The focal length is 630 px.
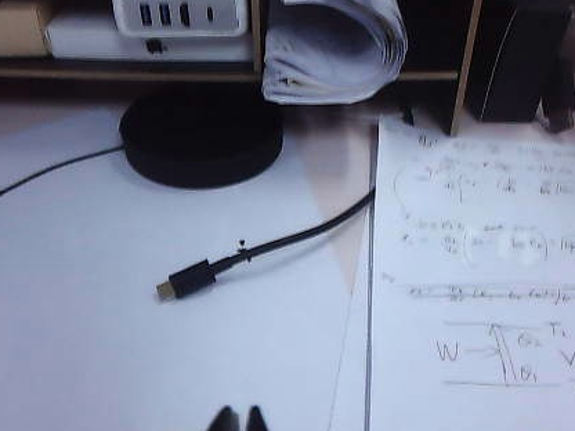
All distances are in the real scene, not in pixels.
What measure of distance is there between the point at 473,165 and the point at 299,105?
129mm

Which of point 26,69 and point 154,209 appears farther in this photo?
point 26,69

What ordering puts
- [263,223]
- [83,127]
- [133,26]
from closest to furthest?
[263,223], [133,26], [83,127]

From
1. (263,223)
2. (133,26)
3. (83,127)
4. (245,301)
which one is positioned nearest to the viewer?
(245,301)

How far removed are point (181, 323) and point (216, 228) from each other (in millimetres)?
66

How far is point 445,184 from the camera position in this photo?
36.7 cm

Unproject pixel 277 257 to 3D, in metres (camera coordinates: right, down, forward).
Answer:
(-0.005, 0.021, 0.318)

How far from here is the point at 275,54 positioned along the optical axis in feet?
1.149

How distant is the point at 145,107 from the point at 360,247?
17.8 centimetres

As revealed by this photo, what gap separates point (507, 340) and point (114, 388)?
0.166m

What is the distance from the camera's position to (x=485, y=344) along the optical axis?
27.4cm

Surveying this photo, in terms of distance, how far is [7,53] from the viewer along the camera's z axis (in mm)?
393

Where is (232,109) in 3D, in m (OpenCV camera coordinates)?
(-0.036, -0.069, 0.409)

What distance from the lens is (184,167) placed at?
0.355 meters

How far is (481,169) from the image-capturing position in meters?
0.379

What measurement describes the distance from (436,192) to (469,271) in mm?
65

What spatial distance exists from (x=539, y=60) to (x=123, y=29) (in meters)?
0.260

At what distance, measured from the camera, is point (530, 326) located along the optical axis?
0.282 m

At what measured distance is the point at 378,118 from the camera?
427 millimetres

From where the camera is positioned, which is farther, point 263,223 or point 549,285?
point 263,223

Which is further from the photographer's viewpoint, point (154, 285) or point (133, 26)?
point (133, 26)

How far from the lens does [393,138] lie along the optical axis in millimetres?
402

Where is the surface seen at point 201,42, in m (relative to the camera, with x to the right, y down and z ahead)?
(-0.053, -0.107, 0.383)
